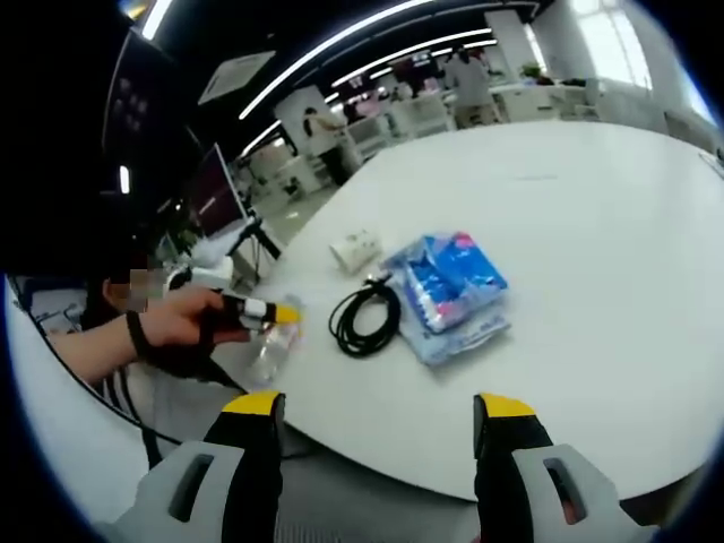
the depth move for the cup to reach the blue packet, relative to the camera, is closer
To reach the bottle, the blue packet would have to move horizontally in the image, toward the left.
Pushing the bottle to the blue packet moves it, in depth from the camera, closer
